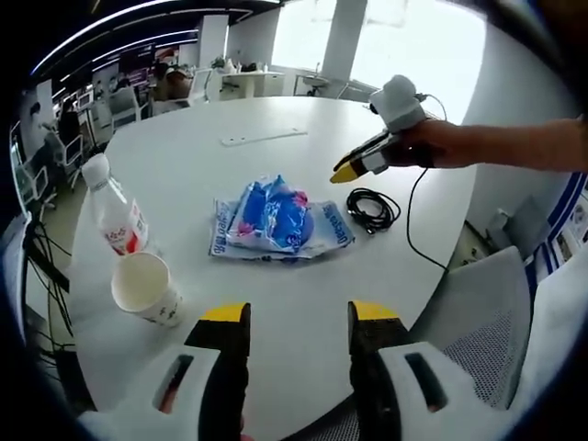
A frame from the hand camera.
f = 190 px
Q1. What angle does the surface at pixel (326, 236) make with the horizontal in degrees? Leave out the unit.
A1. 17

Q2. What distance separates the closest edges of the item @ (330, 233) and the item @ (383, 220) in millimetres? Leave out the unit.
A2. 33

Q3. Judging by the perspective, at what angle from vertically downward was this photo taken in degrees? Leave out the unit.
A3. 44

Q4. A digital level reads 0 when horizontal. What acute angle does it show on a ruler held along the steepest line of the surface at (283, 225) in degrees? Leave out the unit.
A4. 4

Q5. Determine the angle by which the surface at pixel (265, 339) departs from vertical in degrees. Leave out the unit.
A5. 90

